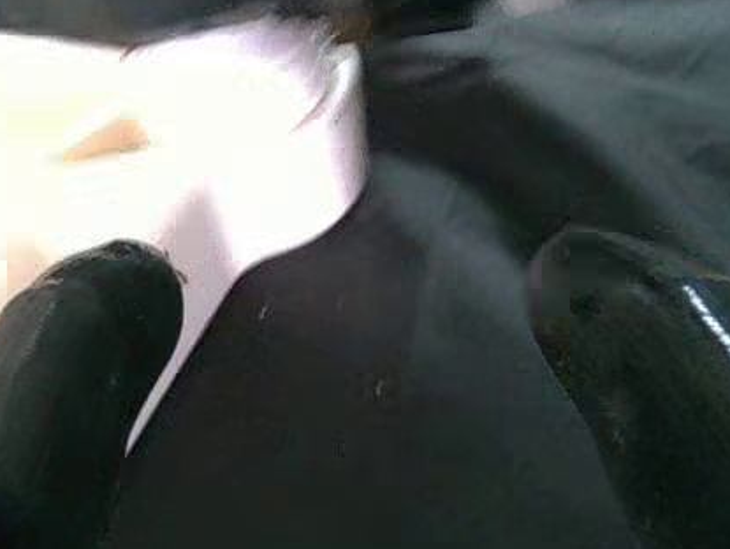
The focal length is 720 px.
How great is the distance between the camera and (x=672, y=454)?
0.074m

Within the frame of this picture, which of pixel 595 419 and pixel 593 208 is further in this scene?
pixel 593 208

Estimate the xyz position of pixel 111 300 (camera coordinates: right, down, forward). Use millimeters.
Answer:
(-29, 3, 79)

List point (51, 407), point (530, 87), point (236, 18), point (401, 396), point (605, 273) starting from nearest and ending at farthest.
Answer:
point (51, 407), point (605, 273), point (236, 18), point (401, 396), point (530, 87)

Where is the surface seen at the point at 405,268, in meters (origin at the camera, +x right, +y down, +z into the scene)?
(0.010, -0.002, 0.188)

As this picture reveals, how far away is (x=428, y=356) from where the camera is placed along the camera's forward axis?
0.171 meters

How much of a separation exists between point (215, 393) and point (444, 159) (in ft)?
0.304

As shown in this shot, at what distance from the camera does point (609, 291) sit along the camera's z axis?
0.271 feet

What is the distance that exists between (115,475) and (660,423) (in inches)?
2.23

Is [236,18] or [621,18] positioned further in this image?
[621,18]

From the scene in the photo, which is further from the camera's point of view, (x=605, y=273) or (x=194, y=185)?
(x=194, y=185)

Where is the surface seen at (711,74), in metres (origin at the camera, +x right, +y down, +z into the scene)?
(0.101, -0.059, 0.214)

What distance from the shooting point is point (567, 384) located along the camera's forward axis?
9.5 cm

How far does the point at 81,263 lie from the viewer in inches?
3.27

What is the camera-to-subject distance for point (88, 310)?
0.074m

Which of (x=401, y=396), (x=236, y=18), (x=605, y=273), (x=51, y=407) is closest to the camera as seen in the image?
(x=51, y=407)

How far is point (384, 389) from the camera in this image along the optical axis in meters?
0.168

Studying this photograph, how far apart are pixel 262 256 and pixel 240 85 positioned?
5.2 centimetres

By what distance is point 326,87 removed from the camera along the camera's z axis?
0.173 m

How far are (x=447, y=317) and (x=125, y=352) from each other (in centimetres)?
10.9

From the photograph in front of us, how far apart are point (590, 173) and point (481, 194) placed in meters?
0.029

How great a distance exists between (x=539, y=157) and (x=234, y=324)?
3.77 inches

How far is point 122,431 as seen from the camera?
77 millimetres
